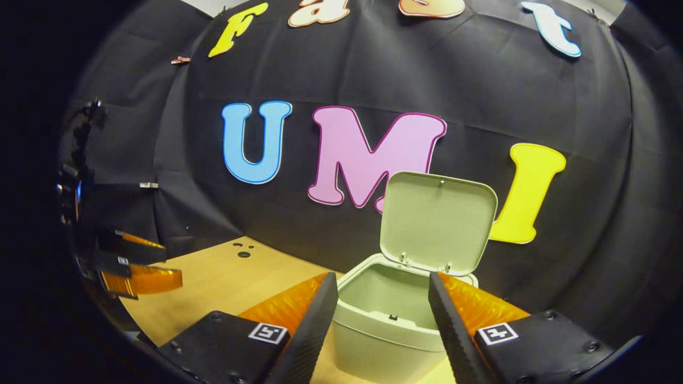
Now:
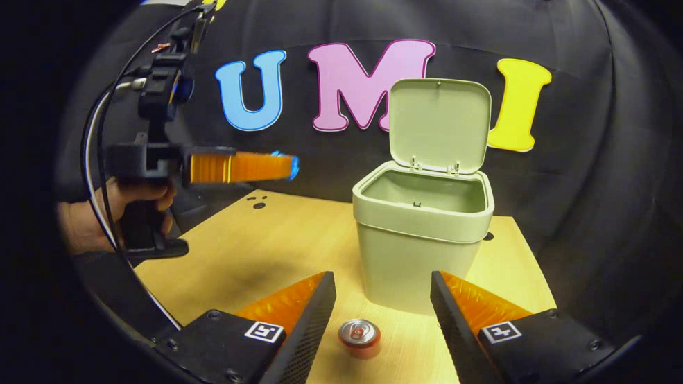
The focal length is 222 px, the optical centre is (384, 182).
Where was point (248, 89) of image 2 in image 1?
[250, 137]
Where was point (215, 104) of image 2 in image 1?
[217, 144]
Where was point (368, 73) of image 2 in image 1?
[371, 149]
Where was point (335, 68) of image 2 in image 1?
[338, 137]
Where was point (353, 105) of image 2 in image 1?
[351, 182]
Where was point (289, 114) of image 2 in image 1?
[286, 175]
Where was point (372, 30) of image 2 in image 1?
[382, 97]
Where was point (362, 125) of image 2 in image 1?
[358, 204]
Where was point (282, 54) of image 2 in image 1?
[288, 107]
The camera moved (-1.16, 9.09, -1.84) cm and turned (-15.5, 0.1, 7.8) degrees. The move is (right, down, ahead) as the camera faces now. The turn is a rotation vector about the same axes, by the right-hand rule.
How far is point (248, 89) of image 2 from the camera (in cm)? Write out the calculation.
In image 1: (250, 137)
Lens distortion: too large to triangulate
Estimated depth: about 56.4 cm
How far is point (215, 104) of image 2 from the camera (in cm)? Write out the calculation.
In image 1: (217, 144)
Lens distortion: too large to triangulate
Estimated depth: about 59.4 cm
